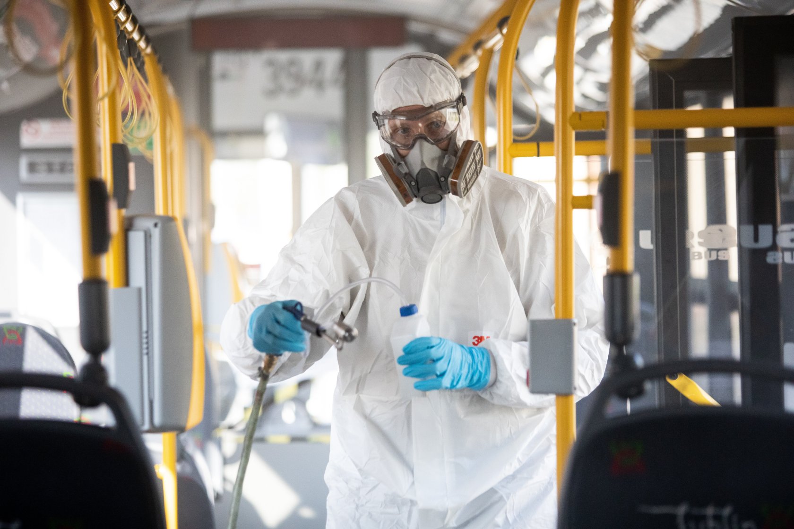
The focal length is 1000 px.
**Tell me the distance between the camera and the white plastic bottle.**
1.77 m

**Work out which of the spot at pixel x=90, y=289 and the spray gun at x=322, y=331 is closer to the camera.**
the spot at pixel x=90, y=289

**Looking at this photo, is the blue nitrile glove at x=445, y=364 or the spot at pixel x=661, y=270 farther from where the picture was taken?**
the spot at pixel x=661, y=270

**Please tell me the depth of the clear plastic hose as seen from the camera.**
1.86 m

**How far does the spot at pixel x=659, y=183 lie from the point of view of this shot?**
2.26 m

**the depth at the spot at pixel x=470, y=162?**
1.90 m

